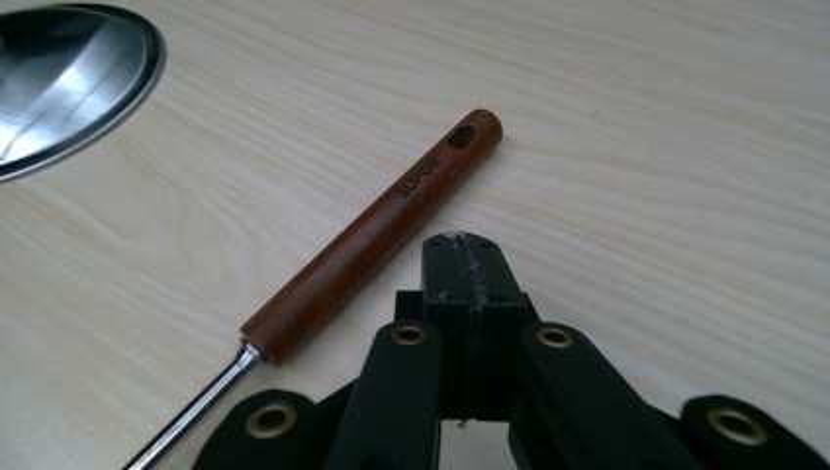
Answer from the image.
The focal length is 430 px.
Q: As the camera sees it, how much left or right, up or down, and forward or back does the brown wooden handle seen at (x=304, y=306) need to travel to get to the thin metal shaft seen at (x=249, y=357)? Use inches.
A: 0.7 in to the left / 0.7 in down / 0.1 in forward.
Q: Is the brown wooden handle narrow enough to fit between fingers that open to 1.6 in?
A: Yes.
